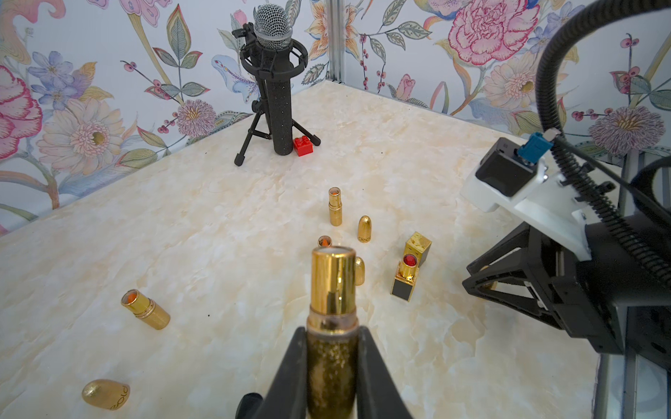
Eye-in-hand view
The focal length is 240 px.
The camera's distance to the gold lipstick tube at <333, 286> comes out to 8.3 centimeters.
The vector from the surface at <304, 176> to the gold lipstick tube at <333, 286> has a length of 37.9 centimeters.
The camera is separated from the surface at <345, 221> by 37.3 centimeters.
